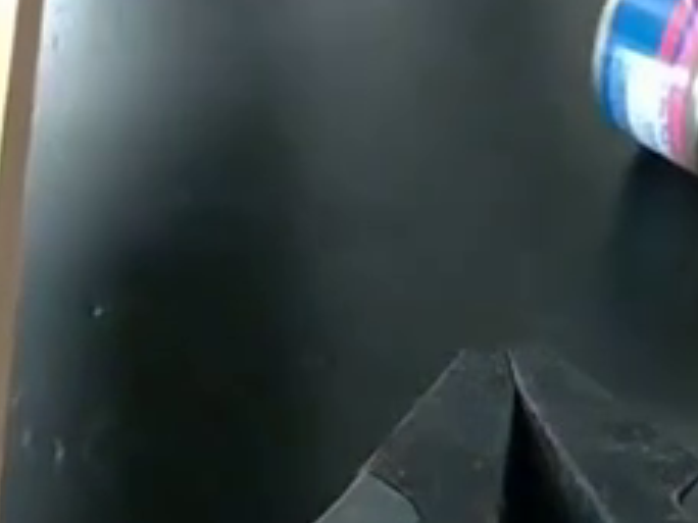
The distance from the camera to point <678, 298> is 12 inches.
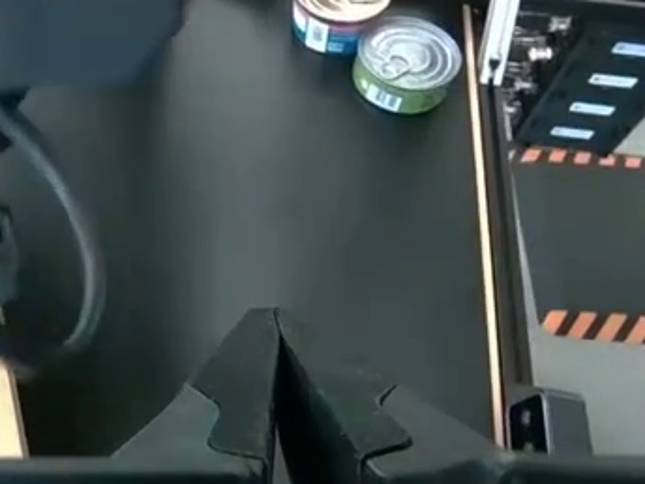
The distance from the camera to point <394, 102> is 21 inches.
